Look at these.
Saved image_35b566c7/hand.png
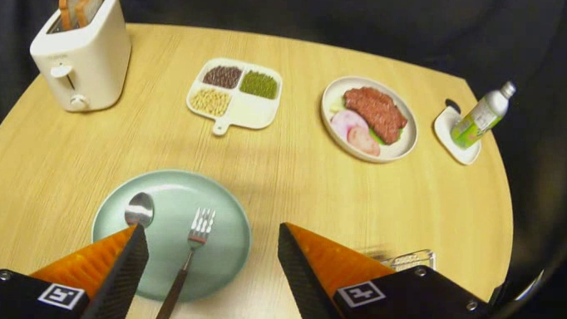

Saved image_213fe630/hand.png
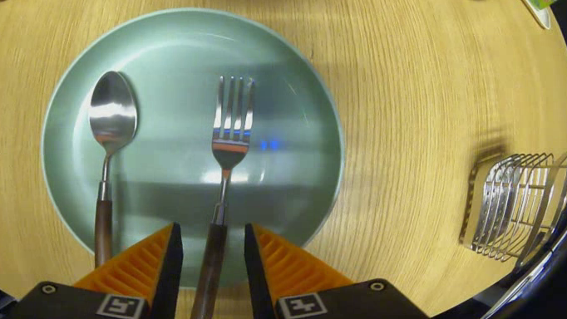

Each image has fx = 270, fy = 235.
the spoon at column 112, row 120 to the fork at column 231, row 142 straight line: 0.084 m
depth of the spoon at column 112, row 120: 0.155 m
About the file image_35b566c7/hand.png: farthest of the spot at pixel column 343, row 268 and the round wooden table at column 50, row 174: The round wooden table at column 50, row 174
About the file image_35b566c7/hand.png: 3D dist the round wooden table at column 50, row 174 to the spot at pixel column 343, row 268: 0.421 m
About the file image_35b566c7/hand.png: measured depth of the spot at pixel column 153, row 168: 0.362 m
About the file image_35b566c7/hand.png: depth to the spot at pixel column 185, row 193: 0.345 m
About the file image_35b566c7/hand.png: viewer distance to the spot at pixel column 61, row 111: 0.361 m
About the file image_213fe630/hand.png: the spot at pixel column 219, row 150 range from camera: 0.172 m
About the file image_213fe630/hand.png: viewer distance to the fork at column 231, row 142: 0.173 m
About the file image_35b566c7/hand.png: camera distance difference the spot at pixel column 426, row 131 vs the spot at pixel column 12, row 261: 0.309 m
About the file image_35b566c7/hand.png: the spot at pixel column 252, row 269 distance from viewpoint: 0.327 m
